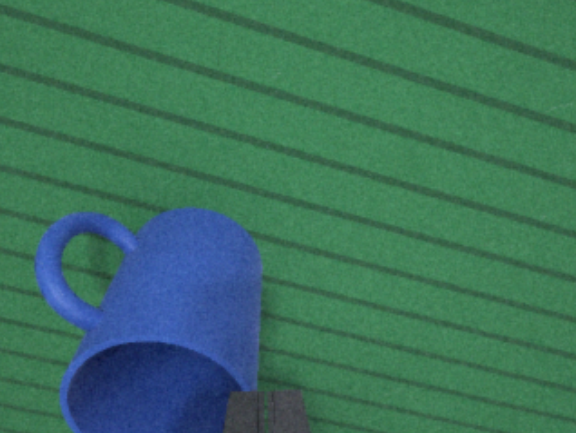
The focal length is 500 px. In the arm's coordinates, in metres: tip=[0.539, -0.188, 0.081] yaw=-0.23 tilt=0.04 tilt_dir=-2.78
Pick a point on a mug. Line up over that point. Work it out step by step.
Mug: pixel (158, 299)
Where the gripper would land: (271, 183)
Offset right in the image ≈ -0.044 m
Offset up in the image ≈ -0.013 m
Image right, in the arm's axes = (cos(yaw), sin(yaw)) = (cos(-0.23), sin(-0.23)) = (0.974, -0.228)
Image up, in the arm's axes = (-sin(yaw), cos(yaw)) = (0.228, 0.974)
Move = offset right · image right + offset up · image up = -0.044 · (0.974, -0.228) + (-0.013) · (0.228, 0.974) = (-0.046, -0.003) m
New position = tip + move = (0.539, -0.188) + (-0.046, -0.003) = (0.493, -0.191) m
Length of the move = √((-0.046)² + (-0.003)²) = 0.046 m
Lined up before moving (within 0.02 m)? 0.046 ≥ 0.02, so no
